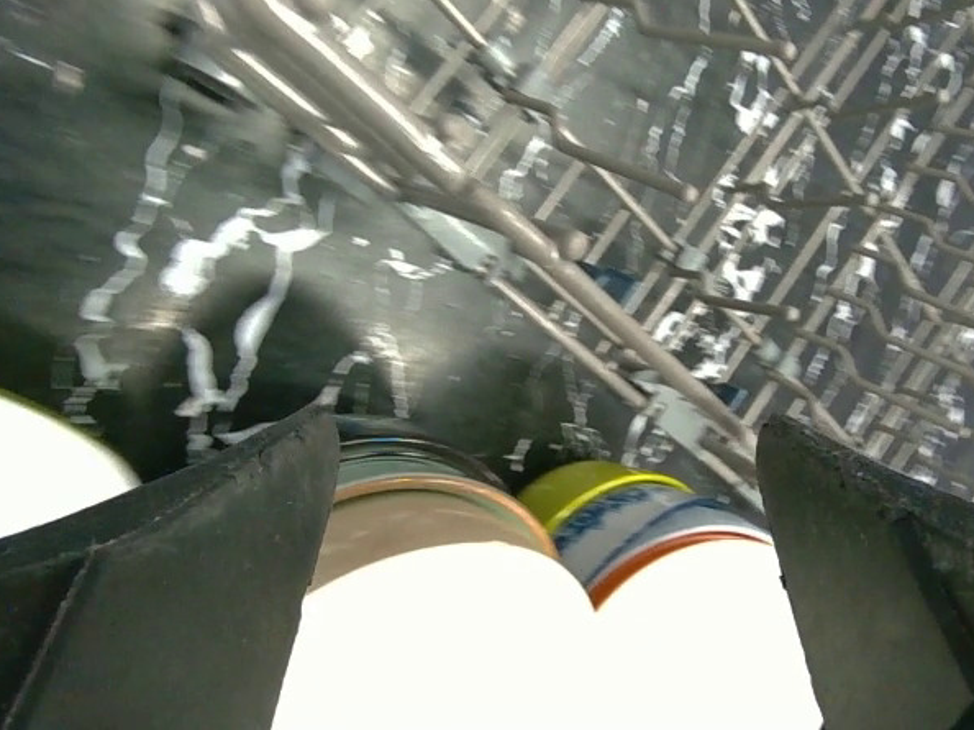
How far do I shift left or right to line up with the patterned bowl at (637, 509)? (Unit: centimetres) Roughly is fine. 3 centimetres to the right
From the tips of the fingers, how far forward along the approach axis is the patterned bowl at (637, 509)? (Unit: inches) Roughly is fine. approx. 2 inches
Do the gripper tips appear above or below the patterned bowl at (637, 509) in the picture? above
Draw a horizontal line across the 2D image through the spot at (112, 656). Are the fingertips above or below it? above
